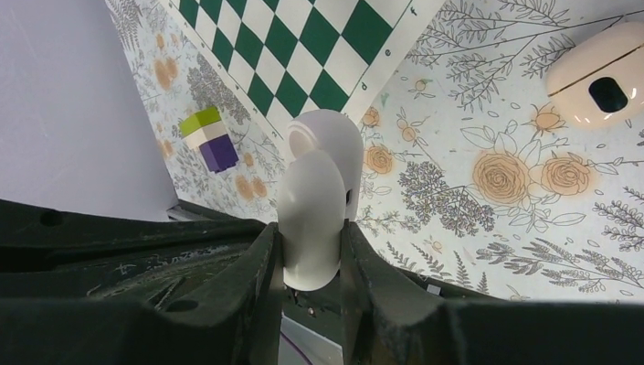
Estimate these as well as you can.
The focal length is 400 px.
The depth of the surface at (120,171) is 0.762 m.
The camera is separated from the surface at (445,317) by 0.039 m.
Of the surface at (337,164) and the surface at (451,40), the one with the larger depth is the surface at (451,40).
